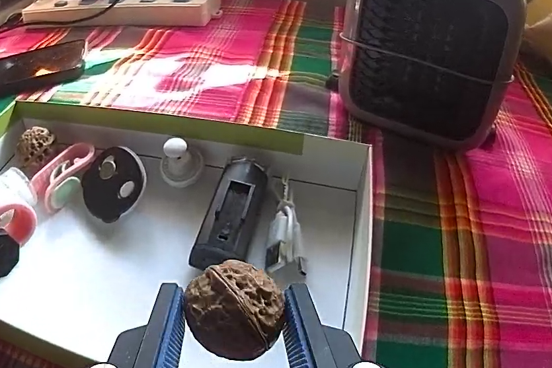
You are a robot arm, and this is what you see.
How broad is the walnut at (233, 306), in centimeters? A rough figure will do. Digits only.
3
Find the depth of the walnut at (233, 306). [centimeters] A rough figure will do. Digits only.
11
